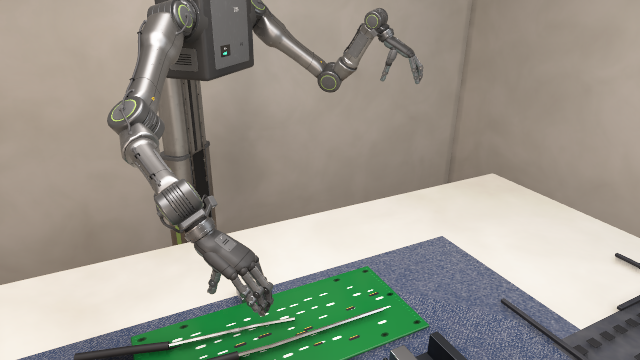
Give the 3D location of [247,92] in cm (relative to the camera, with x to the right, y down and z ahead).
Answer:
(-44.8, -54.0, 266.4)

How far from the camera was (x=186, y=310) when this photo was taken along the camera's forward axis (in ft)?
3.863

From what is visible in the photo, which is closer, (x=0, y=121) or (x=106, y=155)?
(x=0, y=121)

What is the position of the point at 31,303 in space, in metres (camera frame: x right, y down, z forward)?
(-0.808, 0.346, 1.208)

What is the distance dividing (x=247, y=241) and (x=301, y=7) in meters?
1.688

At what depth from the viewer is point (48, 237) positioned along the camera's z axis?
2.442 meters

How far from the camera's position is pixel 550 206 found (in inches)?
70.55

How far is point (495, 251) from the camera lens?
1473 mm

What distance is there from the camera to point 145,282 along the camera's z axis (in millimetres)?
1299

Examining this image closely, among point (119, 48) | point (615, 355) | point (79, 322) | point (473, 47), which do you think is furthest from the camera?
point (473, 47)

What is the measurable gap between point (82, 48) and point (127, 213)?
960mm

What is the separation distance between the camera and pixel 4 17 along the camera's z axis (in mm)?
2008

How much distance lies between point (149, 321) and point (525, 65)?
276.9 cm

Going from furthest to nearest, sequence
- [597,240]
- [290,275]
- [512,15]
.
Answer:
1. [512,15]
2. [597,240]
3. [290,275]

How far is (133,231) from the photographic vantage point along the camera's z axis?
8.702 ft

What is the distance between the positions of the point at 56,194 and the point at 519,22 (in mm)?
3040

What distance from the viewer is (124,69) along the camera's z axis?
7.582ft

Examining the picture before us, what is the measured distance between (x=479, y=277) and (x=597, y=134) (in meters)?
1.757

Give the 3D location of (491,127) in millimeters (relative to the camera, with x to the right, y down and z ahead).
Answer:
(1284, -393, 3229)

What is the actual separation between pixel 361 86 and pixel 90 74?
1679mm

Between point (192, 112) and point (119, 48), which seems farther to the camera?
point (119, 48)

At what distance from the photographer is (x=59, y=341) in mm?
1077
